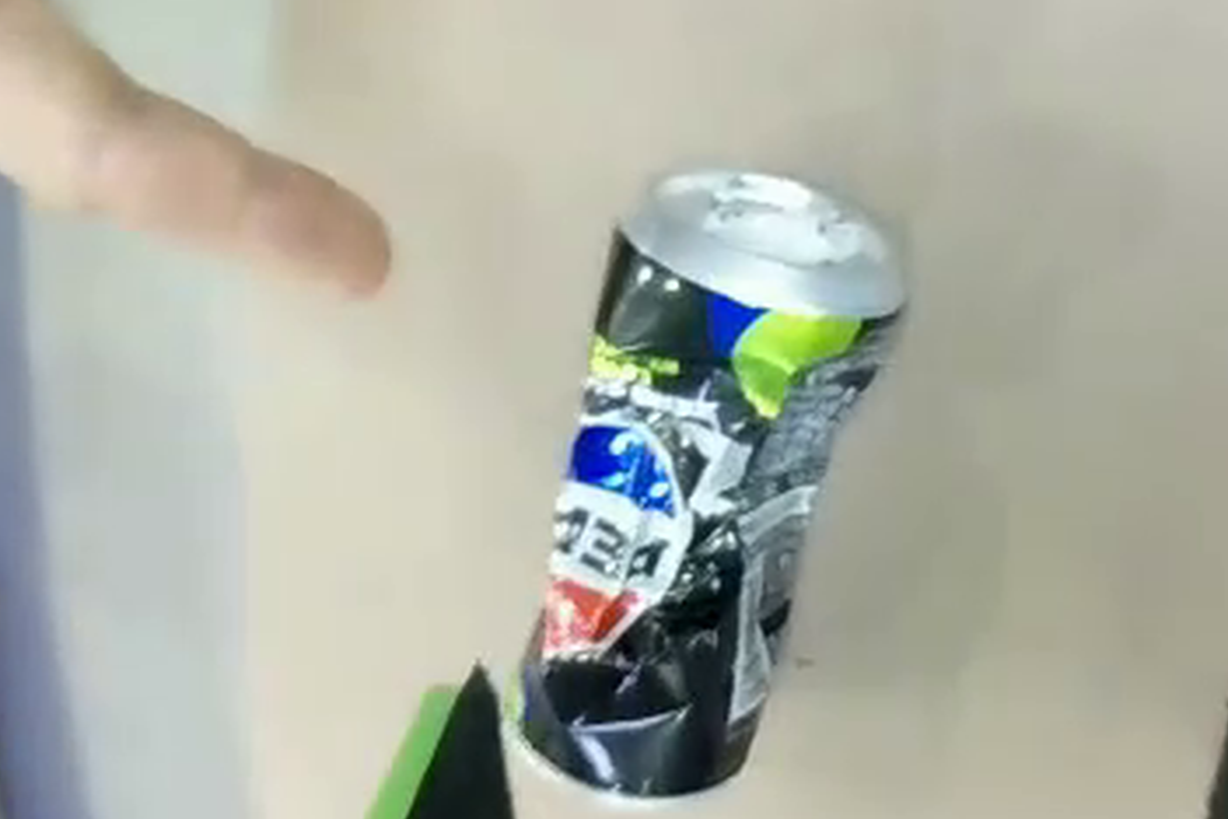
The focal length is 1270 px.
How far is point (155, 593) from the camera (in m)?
1.590
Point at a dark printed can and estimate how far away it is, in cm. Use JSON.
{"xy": [718, 495], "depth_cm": 21.5}
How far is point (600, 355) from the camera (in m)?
0.210
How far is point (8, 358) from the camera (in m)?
1.544
